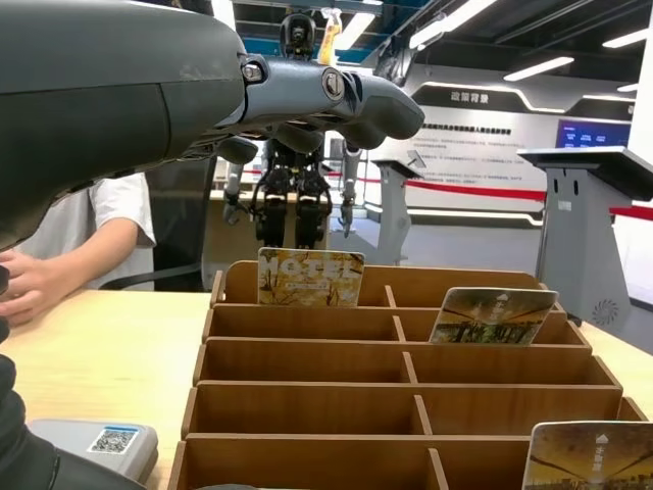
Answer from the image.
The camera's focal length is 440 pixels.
Input: What's the distance from my viewpoint to the surface at (362,404)?
[a] 0.313 metres
[b] 0.123 metres
[c] 0.196 metres
[d] 0.077 metres
Output: [c]
Input: Looking at this photo, what's the depth of the surface at (525,408)?
[a] 0.204 metres
[b] 0.320 metres
Output: [a]
Input: How far does the camera sit from the surface at (557,470)?
[a] 0.324 metres
[b] 0.671 metres
[c] 0.076 metres
[d] 0.157 metres
Output: [d]
Input: Depth check: which is nearer the camera, the surface at (622,406) or the surface at (578,457)?
[a] the surface at (578,457)
[b] the surface at (622,406)
Output: [a]
Input: How far is the surface at (358,404) from where the picture was taken?
[a] 0.196 metres
[b] 0.103 metres
[c] 0.701 metres
[d] 0.370 metres
Output: [a]
Input: Give me the direct distance from the surface at (525,408) to the surface at (362,404).
[a] 0.075 metres
[b] 0.112 metres
Output: [a]
Input: Depth reading at the surface at (242,426)?
[a] 0.847 metres
[b] 0.191 metres
[c] 0.403 metres
Output: [b]
